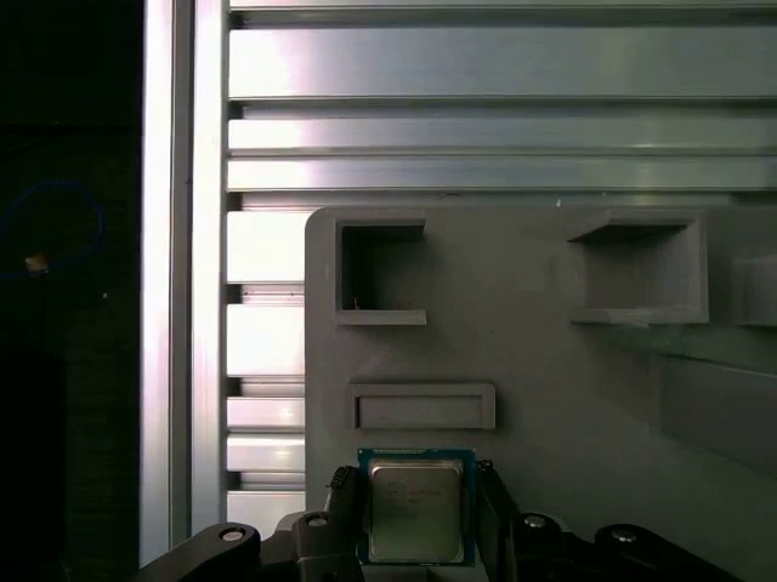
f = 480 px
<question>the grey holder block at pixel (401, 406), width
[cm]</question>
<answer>I'd put it at 1.8 cm.</answer>
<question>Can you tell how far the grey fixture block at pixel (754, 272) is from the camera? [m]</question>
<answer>0.186 m.</answer>
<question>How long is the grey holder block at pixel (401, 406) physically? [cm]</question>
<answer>Roughly 5.6 cm.</answer>
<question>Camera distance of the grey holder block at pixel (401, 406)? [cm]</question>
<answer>It's about 18.8 cm away.</answer>
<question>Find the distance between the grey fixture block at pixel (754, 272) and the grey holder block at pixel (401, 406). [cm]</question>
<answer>approx 14.8 cm</answer>
